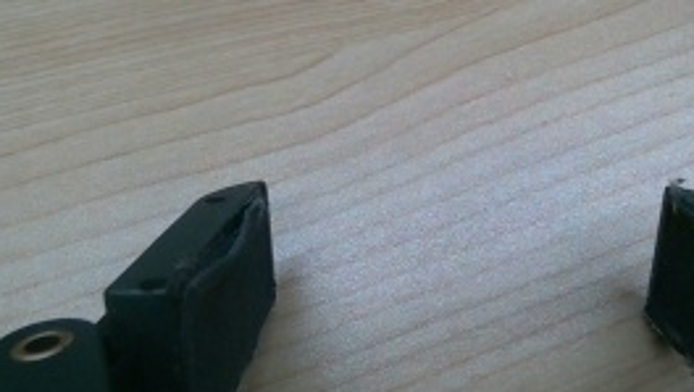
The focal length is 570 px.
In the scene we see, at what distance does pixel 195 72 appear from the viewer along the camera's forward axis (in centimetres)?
14.1

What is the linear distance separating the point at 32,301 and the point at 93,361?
0.214ft

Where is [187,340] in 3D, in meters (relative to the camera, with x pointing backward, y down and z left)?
(-0.069, 0.017, 0.018)

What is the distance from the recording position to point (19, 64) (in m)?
0.145

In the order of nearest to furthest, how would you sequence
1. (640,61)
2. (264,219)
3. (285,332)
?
(264,219) → (285,332) → (640,61)

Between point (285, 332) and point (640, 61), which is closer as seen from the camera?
point (285, 332)

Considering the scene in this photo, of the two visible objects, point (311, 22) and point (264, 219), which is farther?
point (311, 22)

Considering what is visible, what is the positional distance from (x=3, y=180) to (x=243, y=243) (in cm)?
7.7

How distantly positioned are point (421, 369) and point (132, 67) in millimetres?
98

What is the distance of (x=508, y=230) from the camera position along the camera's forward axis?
0.389 feet

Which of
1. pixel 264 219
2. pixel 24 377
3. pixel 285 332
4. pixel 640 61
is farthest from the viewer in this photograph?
pixel 640 61

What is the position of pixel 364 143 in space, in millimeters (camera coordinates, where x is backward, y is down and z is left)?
(-129, -12, -4)

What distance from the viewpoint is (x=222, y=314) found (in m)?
0.077

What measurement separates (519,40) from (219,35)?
0.075 meters

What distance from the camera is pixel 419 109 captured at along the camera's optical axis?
13.2cm

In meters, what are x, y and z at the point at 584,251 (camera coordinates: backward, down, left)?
(-0.115, 0.012, -0.050)

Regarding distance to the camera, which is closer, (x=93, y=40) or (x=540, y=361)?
(x=540, y=361)

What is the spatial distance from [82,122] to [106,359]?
8.2cm

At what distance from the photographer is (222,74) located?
0.459 feet

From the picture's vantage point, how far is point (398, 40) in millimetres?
141

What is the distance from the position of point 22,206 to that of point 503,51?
4.49 inches

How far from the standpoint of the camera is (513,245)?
0.384ft

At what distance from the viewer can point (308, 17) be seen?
146 millimetres
